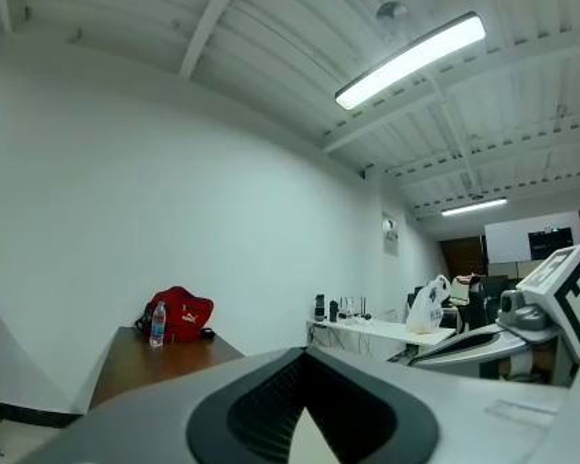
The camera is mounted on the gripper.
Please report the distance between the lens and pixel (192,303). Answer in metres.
1.1

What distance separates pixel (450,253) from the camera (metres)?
4.3

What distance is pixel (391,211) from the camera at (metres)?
2.9

